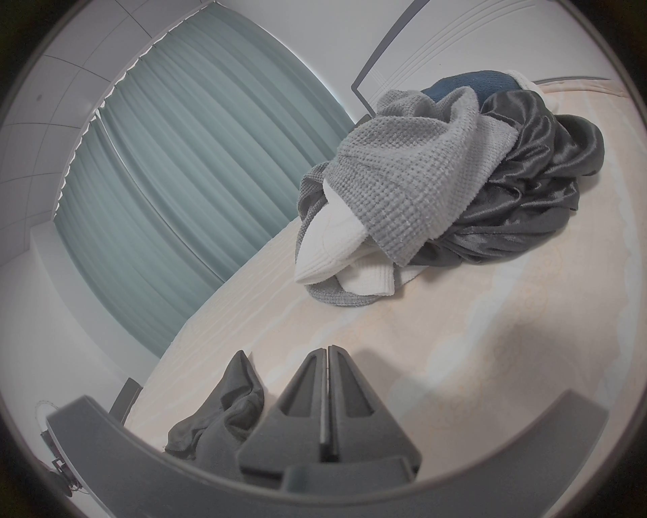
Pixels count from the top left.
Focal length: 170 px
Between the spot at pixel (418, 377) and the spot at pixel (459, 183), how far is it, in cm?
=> Straight line: 9.1 centimetres.
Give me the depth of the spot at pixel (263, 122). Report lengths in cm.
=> Looks like 105.1 centimetres.
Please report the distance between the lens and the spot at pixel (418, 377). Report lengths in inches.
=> About 2.5 inches.
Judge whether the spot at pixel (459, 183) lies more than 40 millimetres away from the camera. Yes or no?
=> Yes
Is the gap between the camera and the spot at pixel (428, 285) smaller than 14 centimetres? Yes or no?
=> Yes
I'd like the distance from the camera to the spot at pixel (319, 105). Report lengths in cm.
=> 109.9 centimetres.
